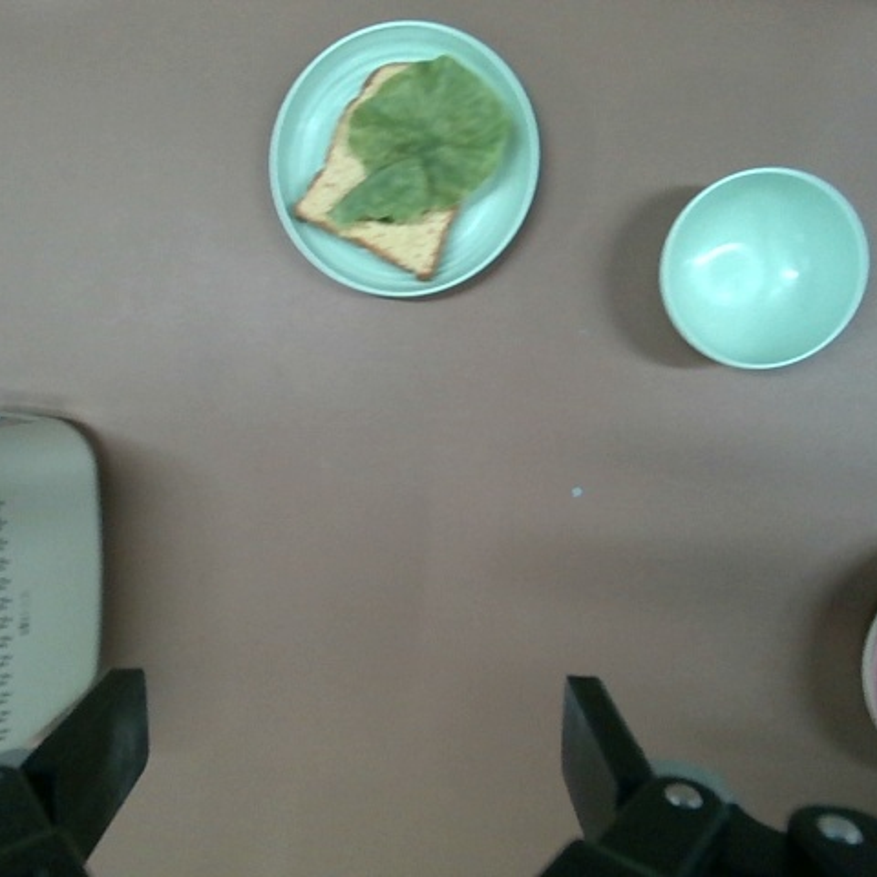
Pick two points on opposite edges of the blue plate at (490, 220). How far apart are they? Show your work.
True size ≈ 20.3 cm
Edges: (269, 159), (539, 159)
Apparent size = 539 - 269 = 270 px
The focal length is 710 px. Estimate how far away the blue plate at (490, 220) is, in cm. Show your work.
Depth = focal length · true size / apparent size = 710 · 20.3 / 270 = 53.4 cm
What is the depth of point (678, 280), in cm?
51.0
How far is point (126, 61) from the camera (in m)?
0.558
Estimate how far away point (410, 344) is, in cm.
56.1
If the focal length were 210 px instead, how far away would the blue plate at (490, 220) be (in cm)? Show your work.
Depth = focal length · true size / apparent size = 210 · 20.3 / 270 = 15.8 cm
